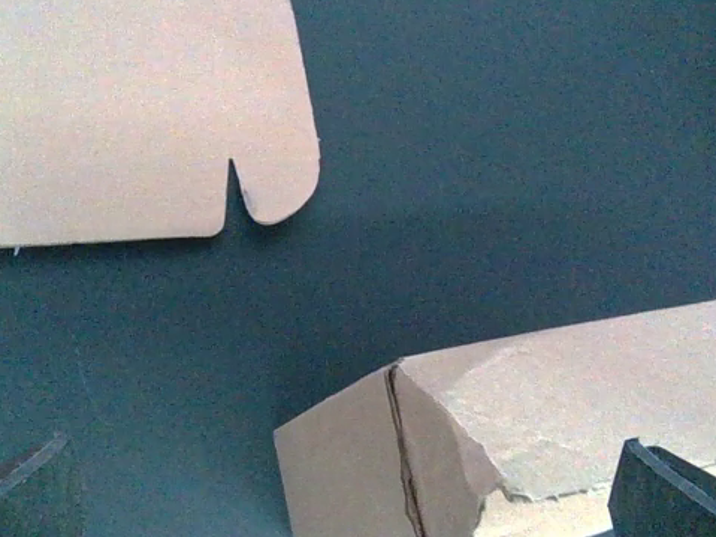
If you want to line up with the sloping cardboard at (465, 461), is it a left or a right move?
Right.
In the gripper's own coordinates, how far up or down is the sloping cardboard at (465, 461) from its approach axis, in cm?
2.8 centimetres down.
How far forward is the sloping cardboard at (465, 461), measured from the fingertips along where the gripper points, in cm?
3.3 centimetres.
